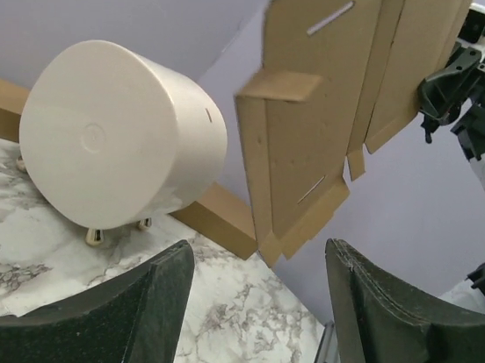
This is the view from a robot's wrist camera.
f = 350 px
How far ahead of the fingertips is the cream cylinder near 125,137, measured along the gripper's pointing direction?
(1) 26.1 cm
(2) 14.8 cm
(1)
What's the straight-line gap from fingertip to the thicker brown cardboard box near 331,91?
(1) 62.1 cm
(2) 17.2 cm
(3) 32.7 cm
(2)
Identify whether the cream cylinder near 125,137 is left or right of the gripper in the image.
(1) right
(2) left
(2)
